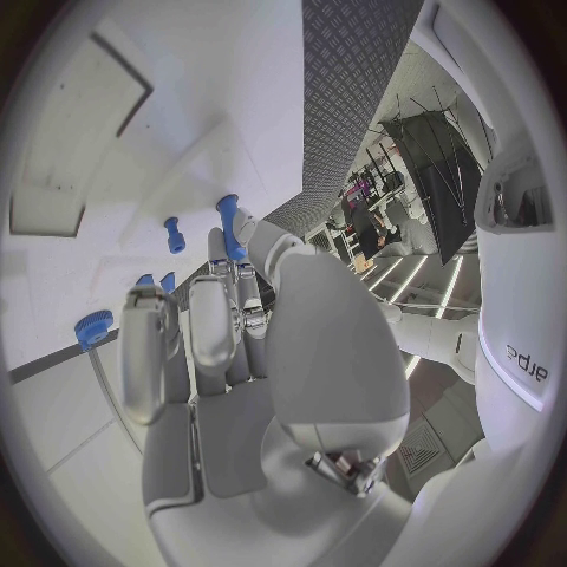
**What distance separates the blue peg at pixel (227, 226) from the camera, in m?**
0.123 m.

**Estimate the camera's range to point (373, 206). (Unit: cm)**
230.9 cm.

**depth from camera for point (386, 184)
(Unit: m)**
2.059 m.

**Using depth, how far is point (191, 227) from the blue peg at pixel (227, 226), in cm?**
4.4 cm.

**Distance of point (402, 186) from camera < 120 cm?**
No.

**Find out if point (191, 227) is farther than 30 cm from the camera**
No.

